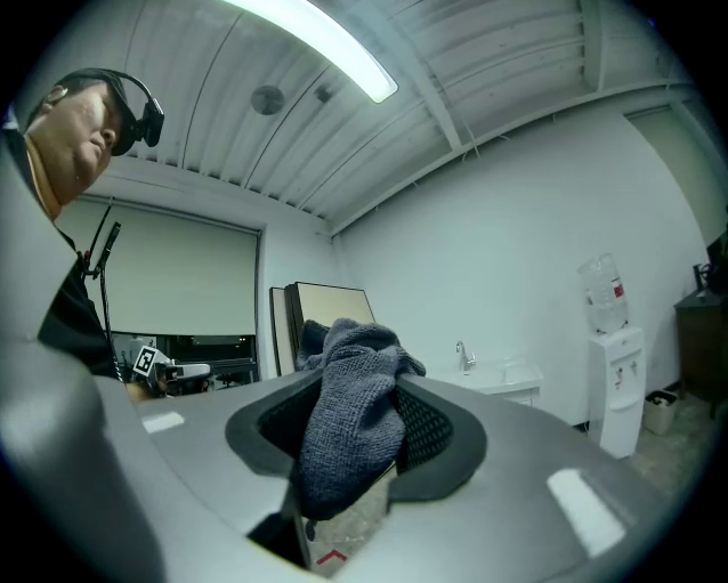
Quick one: depth of the spot at pixel [251, 202]? Measure in m. Just the number.
1.63
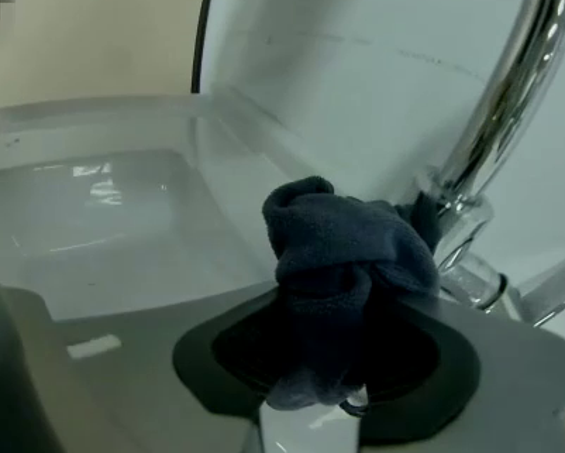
Quick one: depth of the spot at pixel [417, 157]? Measure in m. Just the number.
0.14
